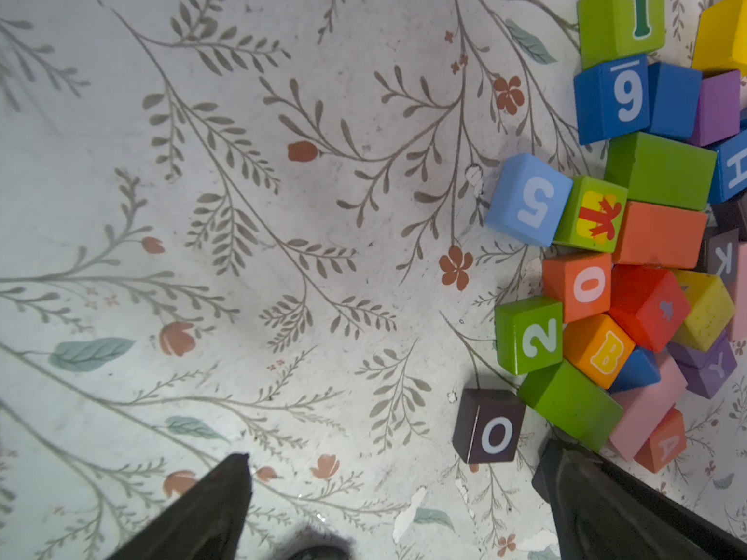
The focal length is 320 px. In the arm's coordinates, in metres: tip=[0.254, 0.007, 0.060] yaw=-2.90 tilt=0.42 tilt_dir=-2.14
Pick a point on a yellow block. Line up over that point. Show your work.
Yellow block: pixel (738, 25)
Where the gripper would land: (374, 382)
Offset right in the picture ≈ 0.179 m
Offset up in the picture ≈ 0.155 m
Picture right, in the arm's axes = (cos(yaw), sin(yaw)) = (cos(-2.90), sin(-2.90)) = (-0.971, -0.239)
Picture up, in the arm's axes = (-sin(yaw), cos(yaw)) = (0.239, -0.971)
Move = offset right × picture right + offset up × picture up = 0.179 × (-0.971, -0.239) + 0.155 × (0.239, -0.971) = (-0.137, -0.193) m
Target = tip + move = (0.254, 0.007) + (-0.137, -0.193) = (0.117, -0.186) m
Length of the move = √((-0.137)² + (-0.193)²) = 0.237 m
Lined up before moving (within 0.02 m)? 0.237 ≥ 0.02, so no
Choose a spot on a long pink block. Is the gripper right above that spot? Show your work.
Long pink block: pixel (648, 402)
Where the gripper would land: (374, 382)
Offset right in the picture ≈ 0.160 m
Offset up in the picture ≈ -0.031 m
Picture right, in the arm's axes = (cos(yaw), sin(yaw)) = (cos(-2.90), sin(-2.90)) = (-0.971, -0.239)
Picture up, in the arm's axes = (-sin(yaw), cos(yaw)) = (0.239, -0.971)
Move = offset right × picture right + offset up × picture up = 0.160 × (-0.971, -0.239) + (-0.031) × (0.239, -0.971) = (-0.163, -0.008) m
Target = tip + move = (0.254, 0.007) + (-0.163, -0.008) = (0.091, -0.001) m
Length of the move = √((-0.163)² + (-0.008)²) = 0.163 m
Lined up (within 0.02 m)? 0.163 ≥ 0.02, so no
